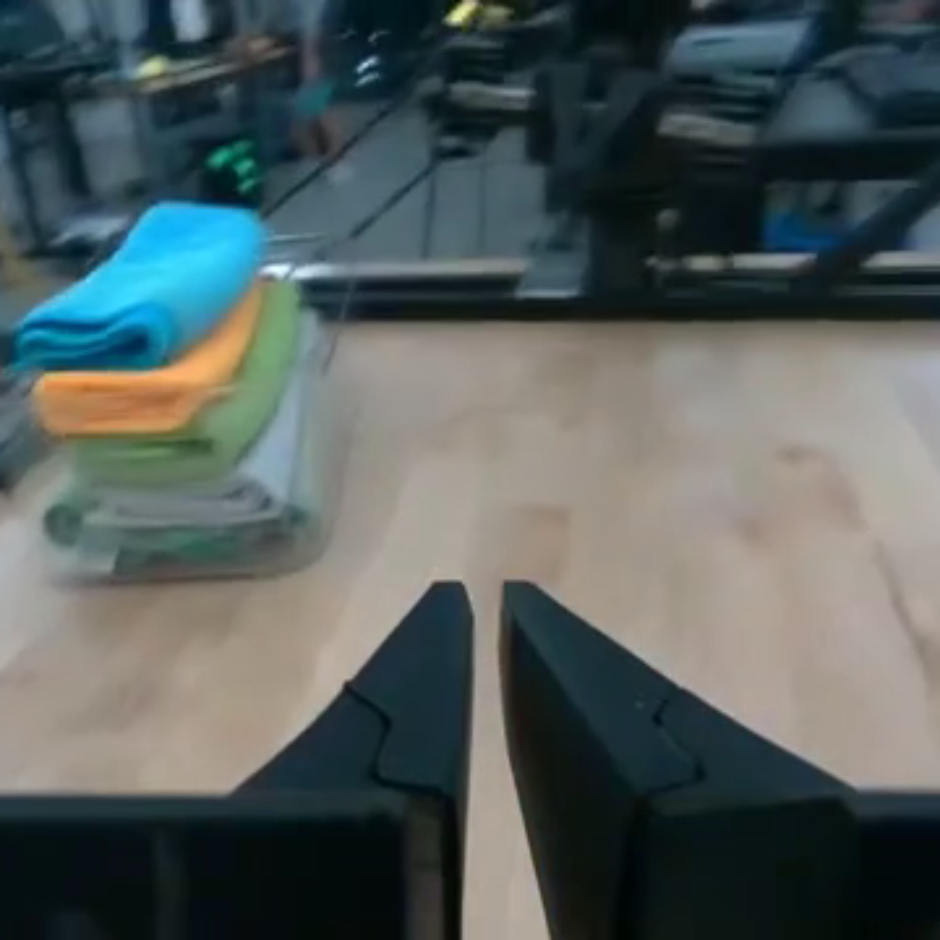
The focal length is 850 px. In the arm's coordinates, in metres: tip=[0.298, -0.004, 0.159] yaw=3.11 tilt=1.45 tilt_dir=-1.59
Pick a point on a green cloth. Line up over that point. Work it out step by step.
Green cloth: at (194, 455)
Spot straight below the gripper: below the image
Offset right in the image ≈ -0.113 m
Offset up in the image ≈ 0.253 m
Image right, in the arm's axes = (cos(yaw), sin(yaw)) = (cos(3.11), sin(3.11)) = (-1.000, 0.032)
Image up, in the arm's axes = (-sin(yaw), cos(yaw)) = (-0.032, -1.000)
Move = offset right · image right + offset up · image up = -0.113 · (-1.000, 0.032) + 0.253 · (-0.032, -1.000) = (0.105, -0.257) m
New position = tip + move = (0.298, -0.004) + (0.105, -0.257) = (0.403, -0.261) m
Length of the move = √(0.105² + (-0.257)²) = 0.278 m
Lined up before moving (within 0.02 m)? 0.278 ≥ 0.02, so no
